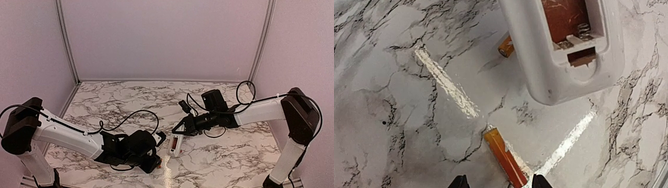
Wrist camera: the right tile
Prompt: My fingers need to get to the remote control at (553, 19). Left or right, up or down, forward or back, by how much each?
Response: Move 22 millimeters right, 79 millimeters up and 18 millimeters forward.

